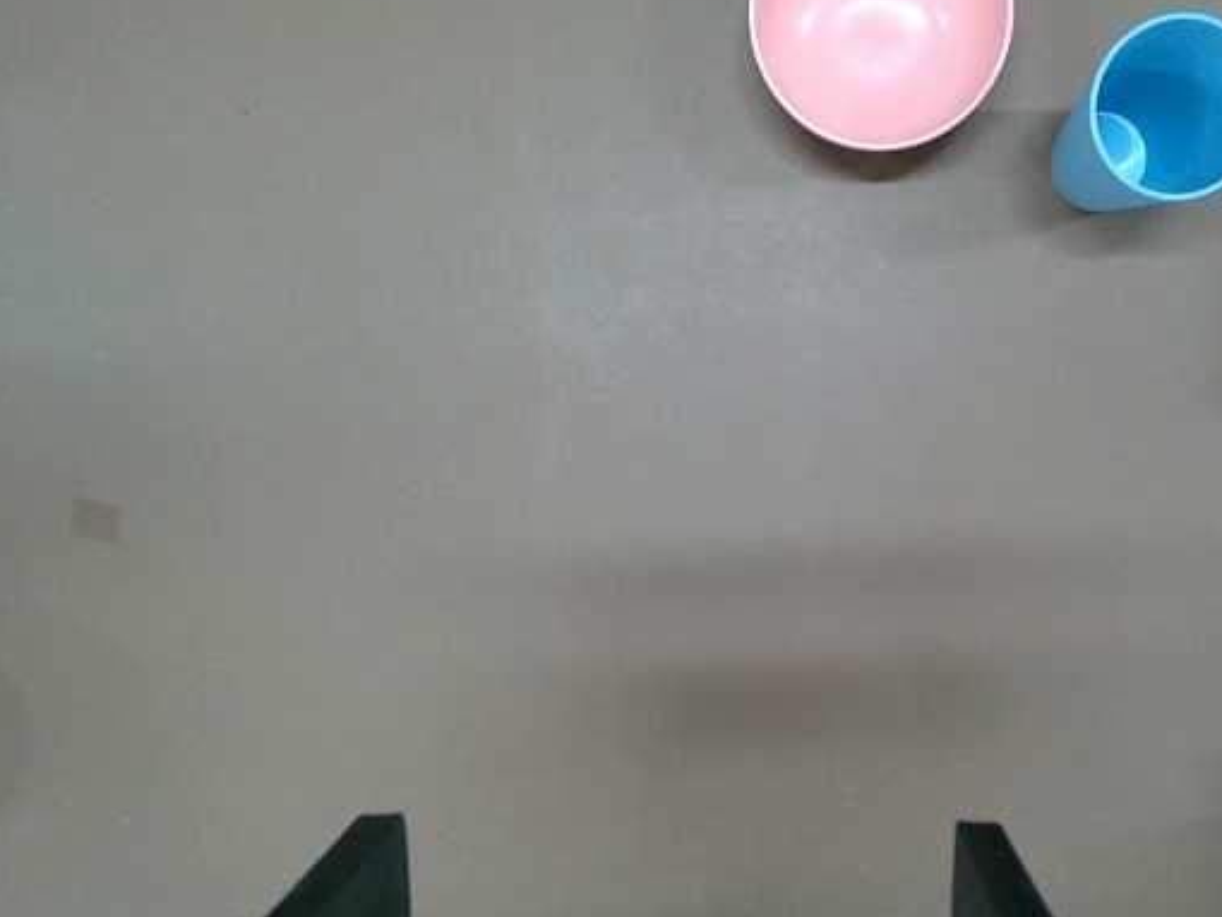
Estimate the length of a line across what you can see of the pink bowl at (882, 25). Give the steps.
Physical span ≈ 13.4 cm
Opposite edges: (750, 38), (1009, 38)
Span in the image = 1009 − 750 = 259 px
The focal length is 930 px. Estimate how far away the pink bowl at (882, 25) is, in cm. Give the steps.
Depth = focal length × physical span ÷ span in the image = 930 × 13.4 ÷ 259 = 48.1 cm
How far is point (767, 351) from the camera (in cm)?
54.6
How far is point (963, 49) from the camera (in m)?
0.496
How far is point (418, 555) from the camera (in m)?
0.564
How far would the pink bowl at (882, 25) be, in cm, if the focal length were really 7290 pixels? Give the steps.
Depth = focal length × physical span ÷ span in the image = 7290 × 13.4 ÷ 259 = 377.2 cm
